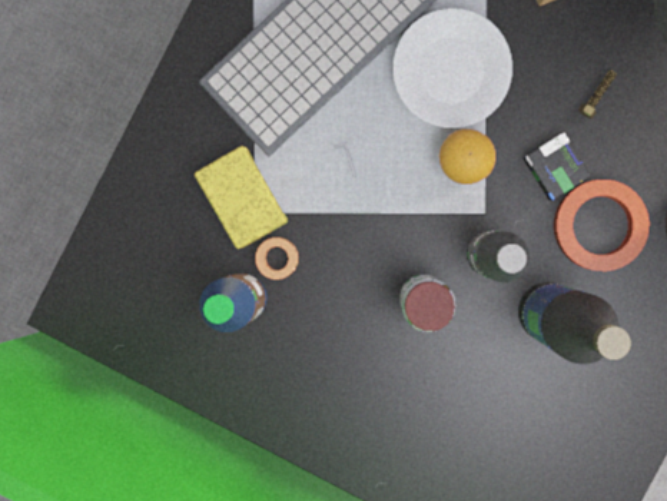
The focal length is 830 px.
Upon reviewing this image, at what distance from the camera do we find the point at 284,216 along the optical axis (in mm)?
1049

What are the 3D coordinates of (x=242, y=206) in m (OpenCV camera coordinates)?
(-0.113, -0.054, 1.041)

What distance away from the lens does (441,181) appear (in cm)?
106.3

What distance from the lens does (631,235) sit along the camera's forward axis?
3.380ft

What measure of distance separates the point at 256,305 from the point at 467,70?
1.304ft

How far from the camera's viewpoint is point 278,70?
3.467 feet

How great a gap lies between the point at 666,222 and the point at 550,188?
6.20 inches

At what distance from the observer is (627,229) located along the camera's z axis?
1053mm

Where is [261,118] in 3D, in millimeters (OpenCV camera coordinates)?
(-91, -168, 1059)

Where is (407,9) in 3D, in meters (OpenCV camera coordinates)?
(0.093, -0.303, 1.046)

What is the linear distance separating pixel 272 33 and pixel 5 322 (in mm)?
1133

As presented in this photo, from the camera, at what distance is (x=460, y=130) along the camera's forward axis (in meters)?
1.016

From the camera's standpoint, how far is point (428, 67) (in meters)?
1.057

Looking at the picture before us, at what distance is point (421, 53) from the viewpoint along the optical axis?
1.055m

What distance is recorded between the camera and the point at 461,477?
1072 mm
